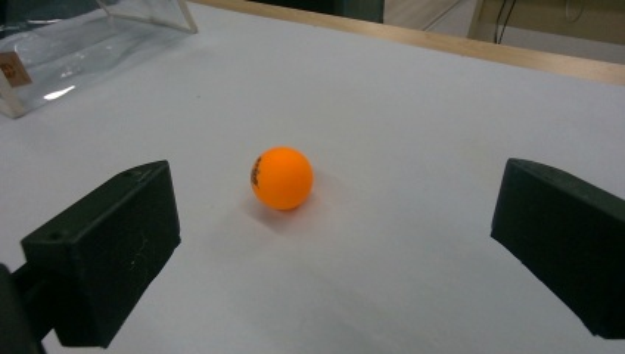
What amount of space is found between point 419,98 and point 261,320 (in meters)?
0.24

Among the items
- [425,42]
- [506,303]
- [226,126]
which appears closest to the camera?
[506,303]

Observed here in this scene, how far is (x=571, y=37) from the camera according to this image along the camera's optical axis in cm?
122.5

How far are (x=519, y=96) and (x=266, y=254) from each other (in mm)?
271

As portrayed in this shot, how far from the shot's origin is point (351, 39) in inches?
16.22

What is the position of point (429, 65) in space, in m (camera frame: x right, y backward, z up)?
(0.129, -0.350, 0.122)

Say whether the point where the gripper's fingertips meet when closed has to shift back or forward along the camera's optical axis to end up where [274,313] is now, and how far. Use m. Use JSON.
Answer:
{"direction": "forward", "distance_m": 0.054}

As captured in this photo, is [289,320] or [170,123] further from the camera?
[170,123]

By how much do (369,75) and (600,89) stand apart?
213mm

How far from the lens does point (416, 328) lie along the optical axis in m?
0.16

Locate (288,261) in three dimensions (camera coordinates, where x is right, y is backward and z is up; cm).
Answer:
(-1.4, -18.8, -5.0)

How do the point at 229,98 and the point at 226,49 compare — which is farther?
the point at 226,49

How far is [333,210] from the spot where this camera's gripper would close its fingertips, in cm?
10.3

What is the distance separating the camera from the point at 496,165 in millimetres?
233

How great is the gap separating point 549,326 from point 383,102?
0.695 feet

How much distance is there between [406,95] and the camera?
0.31 meters

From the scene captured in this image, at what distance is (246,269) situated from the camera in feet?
0.61

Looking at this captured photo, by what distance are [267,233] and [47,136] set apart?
0.807 feet

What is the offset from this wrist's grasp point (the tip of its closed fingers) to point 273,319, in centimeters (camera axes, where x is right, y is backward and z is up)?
(-2.9, -5.2, -6.7)

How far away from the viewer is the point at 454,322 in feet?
0.52

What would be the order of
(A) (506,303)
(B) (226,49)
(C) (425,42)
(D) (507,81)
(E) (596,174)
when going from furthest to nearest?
(C) (425,42) → (B) (226,49) → (D) (507,81) → (E) (596,174) → (A) (506,303)

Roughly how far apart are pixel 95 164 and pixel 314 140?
181mm

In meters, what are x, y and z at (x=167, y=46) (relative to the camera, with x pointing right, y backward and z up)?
(-0.194, -0.427, 0.174)

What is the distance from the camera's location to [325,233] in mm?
201

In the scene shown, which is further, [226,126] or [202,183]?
[226,126]

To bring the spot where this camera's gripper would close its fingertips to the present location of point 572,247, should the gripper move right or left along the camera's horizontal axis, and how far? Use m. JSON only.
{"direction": "right", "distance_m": 0.048}

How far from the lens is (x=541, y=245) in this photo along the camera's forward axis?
76 mm
